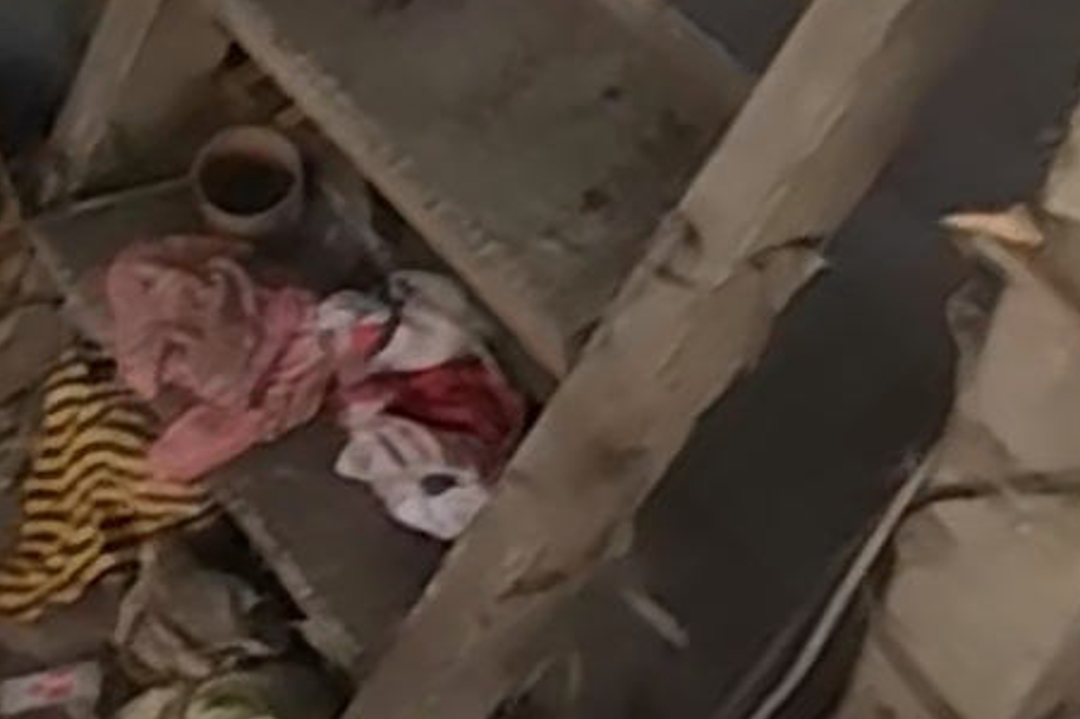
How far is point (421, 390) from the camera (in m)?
1.112
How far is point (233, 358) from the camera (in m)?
1.225
